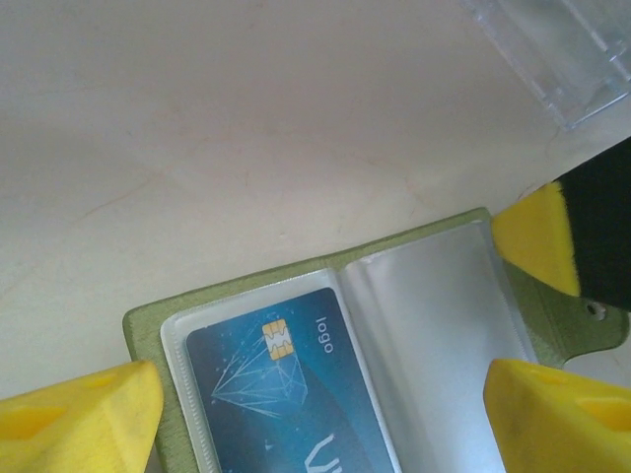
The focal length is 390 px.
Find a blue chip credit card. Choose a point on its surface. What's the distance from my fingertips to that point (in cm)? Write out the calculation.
Where the fingertips would meet: pixel (322, 380), depth: about 9.4 cm
Blue chip credit card: pixel (283, 389), depth: about 12.9 cm
Forward = object depth - fingertip depth = 12.9 - 9.4 = 3.5 cm
Right of the fingertips: about -1.2 cm
Down from the fingertips: about 1.6 cm
Distance = sqrt(forward^2 + right^2 + down^2) = sqrt(3.5^2 + (-1.2)^2 + 1.6^2) = 4.0 cm
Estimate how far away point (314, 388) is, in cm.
13.2
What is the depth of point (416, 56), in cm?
19.1
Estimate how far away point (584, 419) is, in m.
0.063
